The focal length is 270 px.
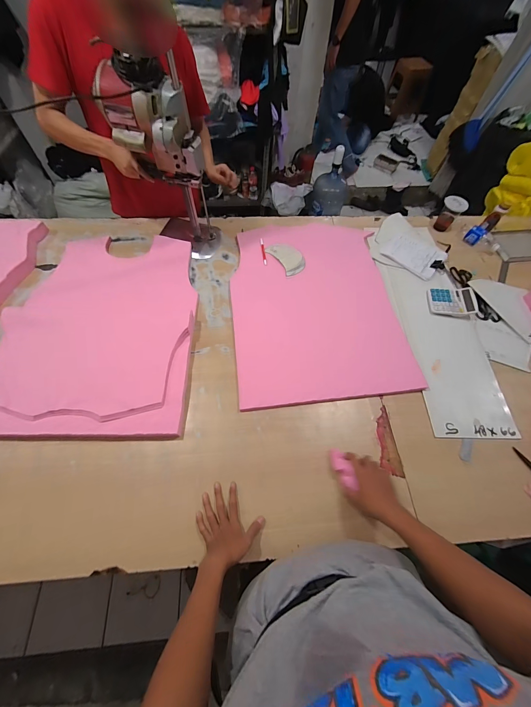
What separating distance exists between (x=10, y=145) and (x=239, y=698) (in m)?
2.580

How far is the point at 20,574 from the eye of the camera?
1.899 ft

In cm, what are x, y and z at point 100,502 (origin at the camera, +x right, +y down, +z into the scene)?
(-40.7, 36.7, 66.8)

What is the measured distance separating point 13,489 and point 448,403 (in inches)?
45.51

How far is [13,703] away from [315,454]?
1422mm

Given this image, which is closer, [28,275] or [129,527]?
[129,527]

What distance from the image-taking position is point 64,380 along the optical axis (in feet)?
2.457

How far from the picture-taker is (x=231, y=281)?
100.0cm

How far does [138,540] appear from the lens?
63.0 centimetres

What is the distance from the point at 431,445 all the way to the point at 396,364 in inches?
9.52

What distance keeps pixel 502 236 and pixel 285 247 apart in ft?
3.560

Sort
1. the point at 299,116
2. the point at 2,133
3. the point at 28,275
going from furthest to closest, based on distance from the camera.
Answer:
the point at 299,116, the point at 2,133, the point at 28,275

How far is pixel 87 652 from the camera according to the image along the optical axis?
104.9 centimetres

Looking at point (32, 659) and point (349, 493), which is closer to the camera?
point (349, 493)

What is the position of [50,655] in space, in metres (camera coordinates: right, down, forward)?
(-0.822, 1.159, 1.039)

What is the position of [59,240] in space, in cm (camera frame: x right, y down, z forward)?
(-80.9, -44.5, 106.6)

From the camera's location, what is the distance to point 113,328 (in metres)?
0.870

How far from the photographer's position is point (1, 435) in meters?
0.688

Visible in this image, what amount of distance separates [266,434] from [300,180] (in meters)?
2.053

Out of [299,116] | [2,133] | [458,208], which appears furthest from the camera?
[299,116]

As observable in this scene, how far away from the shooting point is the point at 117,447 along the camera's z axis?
0.712 m

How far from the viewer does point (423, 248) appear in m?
1.111

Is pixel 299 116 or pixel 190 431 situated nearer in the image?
pixel 190 431
